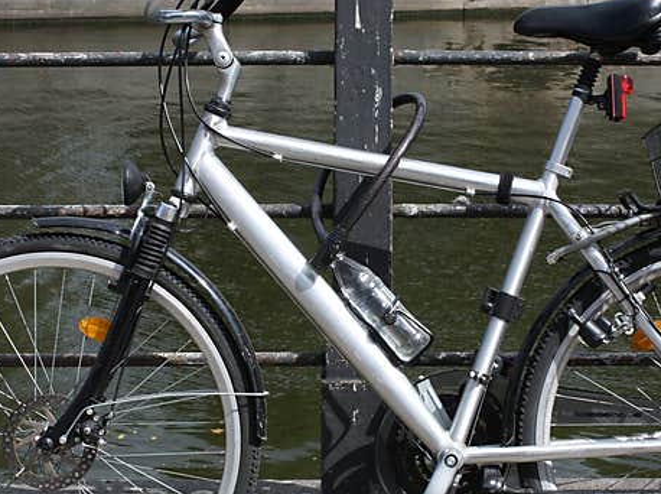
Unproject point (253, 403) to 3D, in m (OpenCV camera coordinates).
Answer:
(-0.15, 0.31, 3.62)

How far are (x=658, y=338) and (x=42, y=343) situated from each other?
5342 mm

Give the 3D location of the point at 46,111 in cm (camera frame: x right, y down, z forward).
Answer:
(-243, -116, 1566)

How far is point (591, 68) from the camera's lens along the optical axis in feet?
12.0

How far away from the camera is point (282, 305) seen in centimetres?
878

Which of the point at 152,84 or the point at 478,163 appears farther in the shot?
the point at 152,84

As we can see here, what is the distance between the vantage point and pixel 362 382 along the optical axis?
3.95 metres

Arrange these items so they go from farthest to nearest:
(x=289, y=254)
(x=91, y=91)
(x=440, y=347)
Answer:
(x=91, y=91) → (x=440, y=347) → (x=289, y=254)

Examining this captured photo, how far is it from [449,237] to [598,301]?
670 cm

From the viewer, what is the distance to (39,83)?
1773cm

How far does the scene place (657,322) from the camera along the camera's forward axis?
3.63 m

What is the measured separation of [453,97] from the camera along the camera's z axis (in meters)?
16.3

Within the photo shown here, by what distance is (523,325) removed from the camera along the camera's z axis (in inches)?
329

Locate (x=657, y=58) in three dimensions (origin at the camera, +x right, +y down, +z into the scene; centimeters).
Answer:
(69, -40, 383)

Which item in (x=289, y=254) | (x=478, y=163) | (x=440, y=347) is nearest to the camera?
(x=289, y=254)

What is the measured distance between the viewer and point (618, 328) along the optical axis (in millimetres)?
3591

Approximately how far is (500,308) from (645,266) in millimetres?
303

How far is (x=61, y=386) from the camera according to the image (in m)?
3.89

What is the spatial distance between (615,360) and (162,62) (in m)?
1.22

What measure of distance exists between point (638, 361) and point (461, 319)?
4641 mm

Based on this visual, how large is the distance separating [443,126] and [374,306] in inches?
430

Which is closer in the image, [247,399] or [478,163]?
[247,399]
